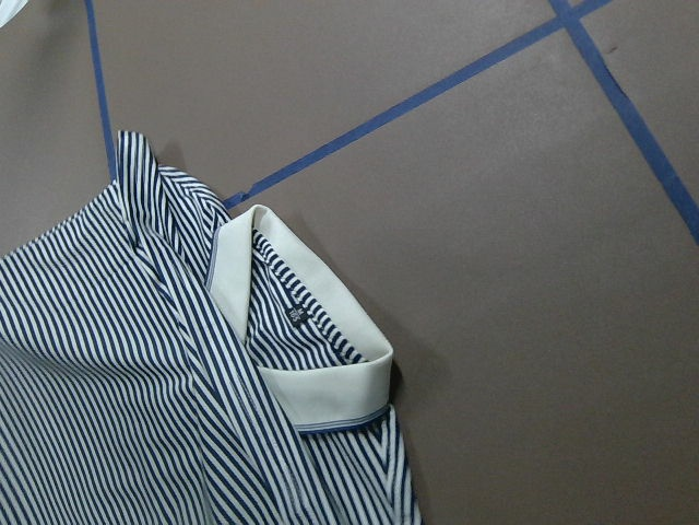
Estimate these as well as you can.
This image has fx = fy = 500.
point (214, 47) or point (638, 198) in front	point (638, 198)
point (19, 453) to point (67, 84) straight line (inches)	15
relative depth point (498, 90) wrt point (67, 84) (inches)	-8
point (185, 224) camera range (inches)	16
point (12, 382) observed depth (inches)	18
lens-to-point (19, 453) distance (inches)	17
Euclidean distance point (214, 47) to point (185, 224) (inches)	7
